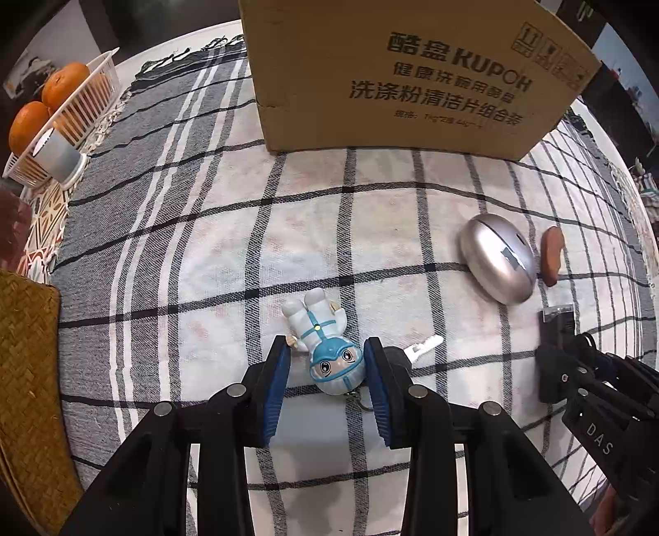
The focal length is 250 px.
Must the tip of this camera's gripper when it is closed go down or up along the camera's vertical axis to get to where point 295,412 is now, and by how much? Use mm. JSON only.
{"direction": "down", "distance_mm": 35}

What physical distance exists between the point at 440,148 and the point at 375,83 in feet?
0.28

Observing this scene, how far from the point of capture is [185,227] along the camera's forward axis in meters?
0.14

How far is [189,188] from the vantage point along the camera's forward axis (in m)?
0.15

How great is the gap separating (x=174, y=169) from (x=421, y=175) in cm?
18.7

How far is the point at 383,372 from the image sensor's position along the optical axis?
9.0cm

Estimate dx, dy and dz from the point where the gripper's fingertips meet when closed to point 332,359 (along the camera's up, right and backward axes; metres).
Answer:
(0.001, 0.003, 0.026)

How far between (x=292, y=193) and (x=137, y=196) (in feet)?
0.42

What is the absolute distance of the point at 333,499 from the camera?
0.352ft

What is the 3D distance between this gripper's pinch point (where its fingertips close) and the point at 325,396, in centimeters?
2.7

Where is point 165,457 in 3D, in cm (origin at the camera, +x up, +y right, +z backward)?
(-4.8, -4.4, -4.6)

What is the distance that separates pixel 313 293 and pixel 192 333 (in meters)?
0.07

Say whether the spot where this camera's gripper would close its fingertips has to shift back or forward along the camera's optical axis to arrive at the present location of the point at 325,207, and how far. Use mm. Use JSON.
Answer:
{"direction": "forward", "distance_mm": 21}

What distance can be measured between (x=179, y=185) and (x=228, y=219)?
0.183ft

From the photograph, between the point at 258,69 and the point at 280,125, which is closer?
the point at 258,69

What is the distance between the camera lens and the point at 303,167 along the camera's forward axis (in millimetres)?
159

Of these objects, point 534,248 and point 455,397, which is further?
point 534,248

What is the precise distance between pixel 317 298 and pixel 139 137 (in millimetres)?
240

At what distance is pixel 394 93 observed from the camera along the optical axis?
4.48 inches

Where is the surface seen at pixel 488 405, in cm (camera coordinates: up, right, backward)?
(-4.1, 5.4, -6.4)

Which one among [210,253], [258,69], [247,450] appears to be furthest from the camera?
[210,253]

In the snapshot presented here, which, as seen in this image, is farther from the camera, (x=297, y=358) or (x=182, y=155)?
(x=182, y=155)

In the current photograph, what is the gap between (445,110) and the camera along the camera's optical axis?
125mm

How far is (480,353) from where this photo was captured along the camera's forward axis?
132 mm

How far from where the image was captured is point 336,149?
0.537ft

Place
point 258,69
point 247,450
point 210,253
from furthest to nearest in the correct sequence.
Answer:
1. point 210,253
2. point 247,450
3. point 258,69

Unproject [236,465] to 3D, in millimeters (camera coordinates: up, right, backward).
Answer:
(-46, -23, -48)
